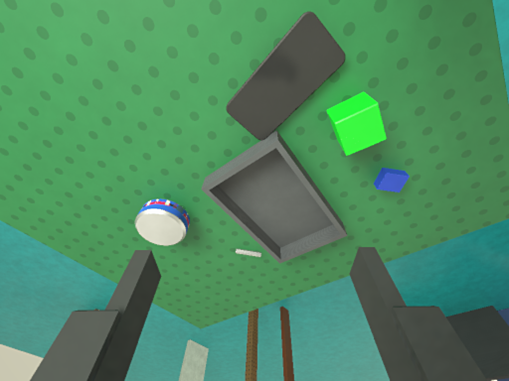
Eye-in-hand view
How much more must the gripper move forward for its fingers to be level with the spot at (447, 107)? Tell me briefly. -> For the fingertips to be even with the spot at (447, 107), the arm must advance 22.3cm.
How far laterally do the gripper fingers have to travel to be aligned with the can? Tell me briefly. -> The off-center distance of the can from the gripper centerline is 14.9cm left.
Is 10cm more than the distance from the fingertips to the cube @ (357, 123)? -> No.
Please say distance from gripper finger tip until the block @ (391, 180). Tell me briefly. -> The block @ (391, 180) lies roughly 30.4cm from the fingertips.
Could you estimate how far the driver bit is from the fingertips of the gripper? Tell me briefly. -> Measured from the fingertips, the driver bit is 35.5cm away.
